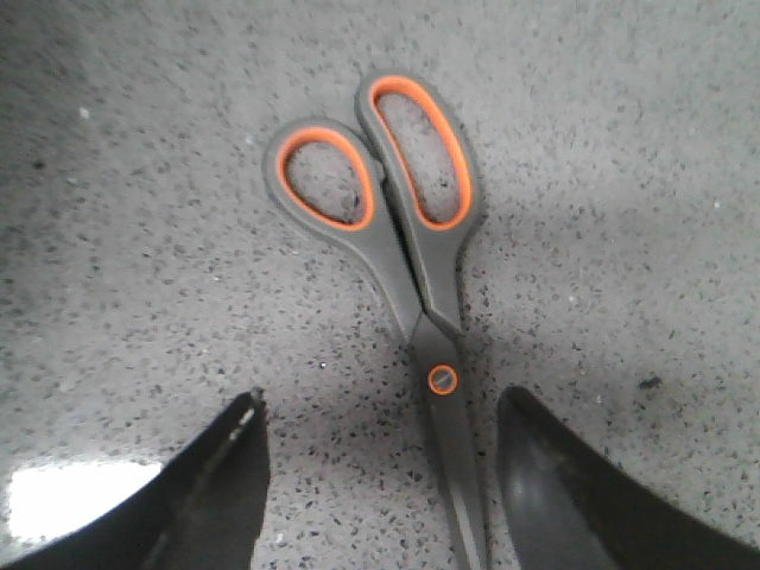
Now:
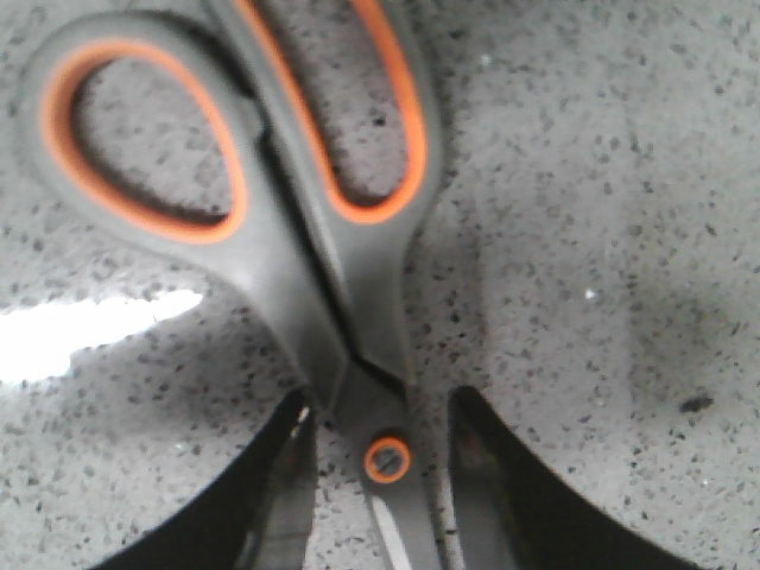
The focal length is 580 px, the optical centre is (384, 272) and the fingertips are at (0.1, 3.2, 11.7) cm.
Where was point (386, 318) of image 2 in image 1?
[445, 289]
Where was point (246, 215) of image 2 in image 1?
[371, 218]
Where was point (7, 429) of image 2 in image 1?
[213, 335]
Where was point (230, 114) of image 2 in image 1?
[369, 165]
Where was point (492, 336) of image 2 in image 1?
[509, 318]
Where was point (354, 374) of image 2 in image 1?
[424, 321]
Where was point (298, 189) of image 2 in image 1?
[400, 212]
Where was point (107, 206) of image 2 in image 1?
[299, 208]
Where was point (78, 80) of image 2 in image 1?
[291, 149]
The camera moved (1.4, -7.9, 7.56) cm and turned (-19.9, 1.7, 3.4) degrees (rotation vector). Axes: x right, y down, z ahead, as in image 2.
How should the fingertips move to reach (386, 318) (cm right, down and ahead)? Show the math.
Match in image 1: (445, 289)
Lens distortion: small
With the camera's turn undone = (445, 289) rotated by (19.9, -1.7, -3.4) degrees = (425, 78)
Shift in y = 78 - 318 = -240 px
Pixels from centre = 78 - 272 = -194 px
Depth = (focal length * move down - pixels from centre * move ahead) / shift = (580 * (-7.9) - (-194) * 7.56) / (-240) = (-4582 - (-1466.64)) / (-240) = -3115.36 / (-240) = 13.0 cm
Right of the camera = (x - centre x) * depth / focal length = (386 - 384) * 13.0 / 580 = 0.0 cm
Down from the camera = (y - centre y) * depth / focal length = (318 - 272) * 13.0 / 580 = 1.0 cm
Offset = (right, down, depth) - fingertips = (0.0, 1.0, 13.0) - (0.1, 3.2, 11.7) = (-0.1, -2.2, 1.3) cm
If I closed now, would that point be between the fingertips? no
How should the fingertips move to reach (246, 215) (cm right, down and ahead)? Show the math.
Match in image 1: (371, 218)
Lens distortion: small
With the camera's turn undone = (371, 218) rotated by (19.9, -1.7, -3.4) degrees = (341, 0)
Shift in y = 0 - 215 = -215 px
Pixels from centre = 0 - 272 = -272 px
Depth = (focal length * move down - pixels from centre * move ahead) / shift = (580 * (-7.9) - (-272) * 7.56) / (-215) = (-4582 - (-2056.32)) / (-215) = -2525.68 / (-215) = 11.7 cm
Right of the camera = (x - centre x) * depth / focal length = (246 - 384) * 11.7 / 580 = -2.8 cm
Down from the camera = (y - centre y) * depth / focal length = (215 - 272) * 11.7 / 580 = -1.1 cm
Offset = (right, down, depth) - fingertips = (-2.8, -1.1, 11.7) - (0.1, 3.2, 11.7) = (-2.9, -4.3, 0.0) cm
If I closed now, would that point be between the fingertips? no
